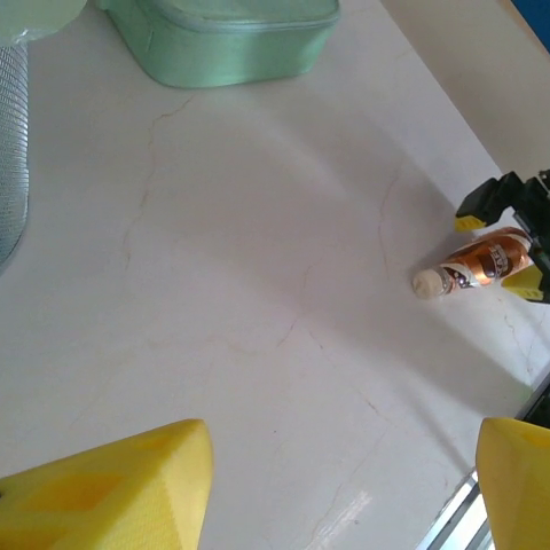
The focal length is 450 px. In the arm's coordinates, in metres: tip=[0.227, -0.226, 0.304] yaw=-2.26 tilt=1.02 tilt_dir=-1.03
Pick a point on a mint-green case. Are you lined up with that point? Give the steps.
Mint-green case: pixel (189, 42)
Where the gripper would land if it went straight down: (150, 491)
Gap right in the picture ≈ -0.044 m (as if seen from straight overhead; perspective puts the point's pixel right of the landing spot)
Gap up in the picture ≈ 0.372 m
Picture right, in the arm's axes = (cos(yaw), sin(yaw)) = (cos(-2.26), sin(-2.26)) = (-0.636, -0.772)
Picture up, in the arm's axes = (-sin(yaw), cos(yaw)) = (0.772, -0.636)
Move = gap right × picture right + gap up × picture up = -0.044 × (-0.636, -0.772) + 0.372 × (0.772, -0.636) = (0.315, -0.203) m
Goal = tip + move = (0.227, -0.226) + (0.315, -0.203) = (0.542, -0.429) m
Length of the move = √(0.315² + (-0.203)²) = 0.375 m
Lined up (within 0.02 m)? 0.375 ≥ 0.02, so no
